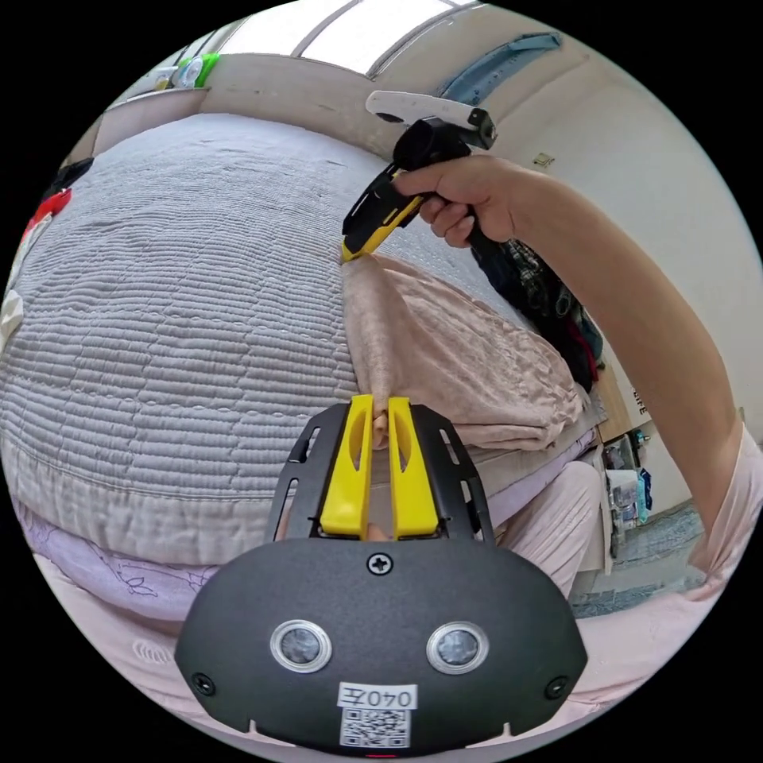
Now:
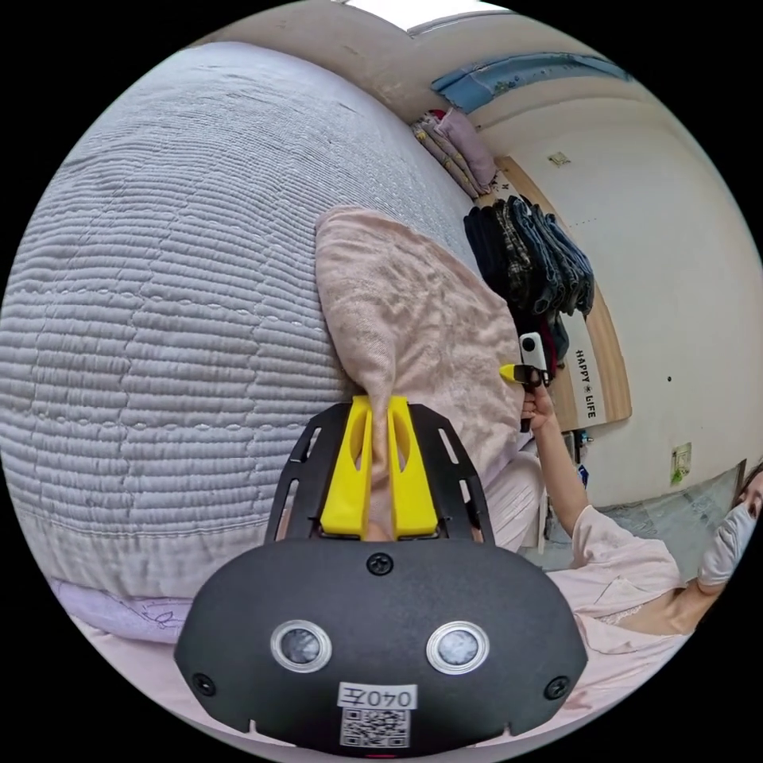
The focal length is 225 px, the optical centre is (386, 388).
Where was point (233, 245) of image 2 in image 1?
[233, 280]
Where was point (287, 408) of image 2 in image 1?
[272, 399]
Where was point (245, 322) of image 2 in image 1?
[240, 330]
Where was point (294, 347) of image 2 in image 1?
[279, 348]
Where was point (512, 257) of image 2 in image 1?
[520, 265]
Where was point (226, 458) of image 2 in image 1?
[213, 434]
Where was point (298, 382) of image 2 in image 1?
[284, 377]
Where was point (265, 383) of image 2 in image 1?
[253, 377]
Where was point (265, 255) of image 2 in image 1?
[259, 285]
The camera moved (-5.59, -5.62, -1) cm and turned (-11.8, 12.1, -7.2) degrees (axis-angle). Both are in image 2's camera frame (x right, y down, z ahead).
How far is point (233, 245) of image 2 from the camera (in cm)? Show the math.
Same point in image 1: (233, 280)
Lens distortion: too large to triangulate
Estimated depth ≈ 13.9 cm
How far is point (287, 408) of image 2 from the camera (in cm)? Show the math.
Same point in image 1: (272, 399)
Lens distortion: too large to triangulate
Estimated depth ≈ 16.2 cm
